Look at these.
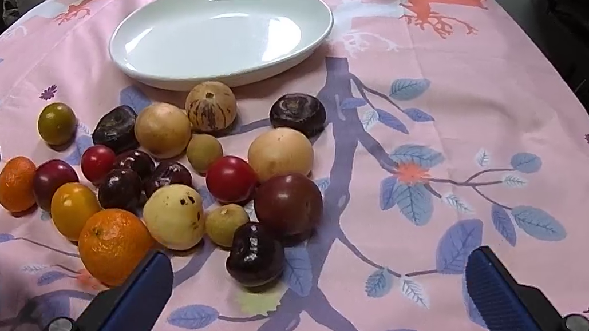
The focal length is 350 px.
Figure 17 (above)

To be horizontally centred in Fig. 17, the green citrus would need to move right.
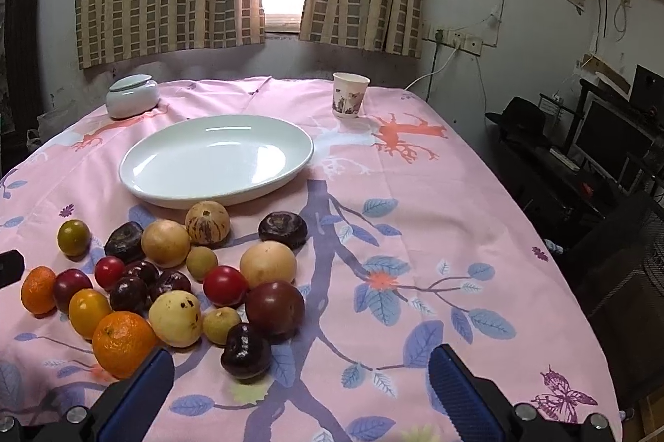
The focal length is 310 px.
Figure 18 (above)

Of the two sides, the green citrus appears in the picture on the left.
